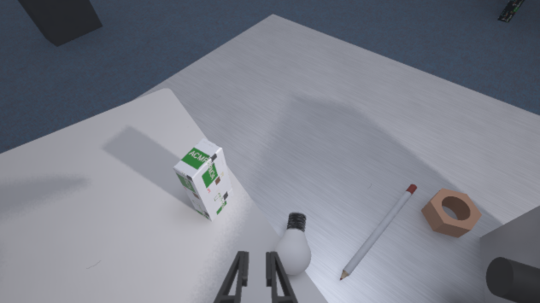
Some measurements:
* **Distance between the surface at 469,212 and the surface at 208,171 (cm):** 24.2
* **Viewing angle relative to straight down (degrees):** 38
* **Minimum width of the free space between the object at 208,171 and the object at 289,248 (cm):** 6.3
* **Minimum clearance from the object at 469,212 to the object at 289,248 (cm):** 12.1
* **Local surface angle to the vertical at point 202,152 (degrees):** 90
